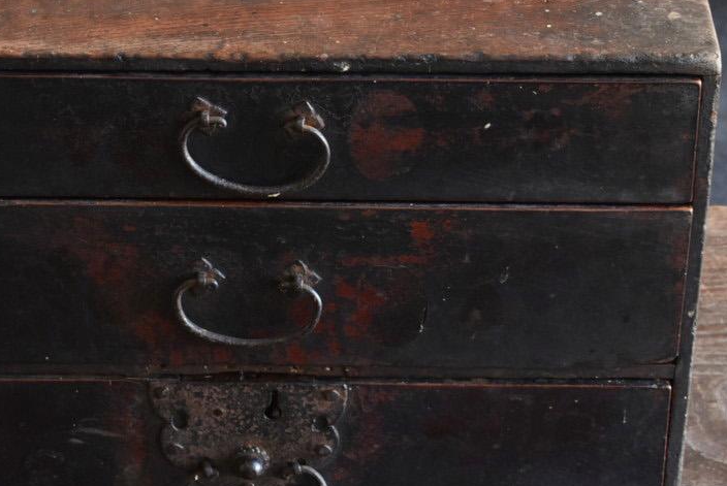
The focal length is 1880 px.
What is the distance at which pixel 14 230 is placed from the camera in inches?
44.0

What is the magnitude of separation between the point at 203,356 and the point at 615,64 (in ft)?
1.02

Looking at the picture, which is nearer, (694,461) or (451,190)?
(451,190)

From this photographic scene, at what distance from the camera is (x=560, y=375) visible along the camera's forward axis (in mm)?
1189

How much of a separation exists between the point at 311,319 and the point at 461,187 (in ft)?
0.41

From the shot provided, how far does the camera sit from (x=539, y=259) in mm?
1142

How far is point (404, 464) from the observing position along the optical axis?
1.22 m

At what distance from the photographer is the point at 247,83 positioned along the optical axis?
107 cm

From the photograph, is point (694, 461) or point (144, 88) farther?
point (694, 461)

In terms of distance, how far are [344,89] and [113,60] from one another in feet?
0.44

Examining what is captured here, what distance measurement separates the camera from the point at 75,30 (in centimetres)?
108

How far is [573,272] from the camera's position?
115 centimetres

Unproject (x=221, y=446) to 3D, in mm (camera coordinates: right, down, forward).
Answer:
(-91, 130, 1210)

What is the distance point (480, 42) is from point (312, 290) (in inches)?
7.2

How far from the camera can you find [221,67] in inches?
42.0

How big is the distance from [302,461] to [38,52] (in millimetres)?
329

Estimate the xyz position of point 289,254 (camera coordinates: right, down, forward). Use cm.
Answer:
(-4, 1, 114)

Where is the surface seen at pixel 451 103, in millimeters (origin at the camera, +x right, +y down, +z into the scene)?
(51, -80, 1085)

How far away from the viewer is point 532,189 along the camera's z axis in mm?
1118

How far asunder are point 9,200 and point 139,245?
0.27 ft
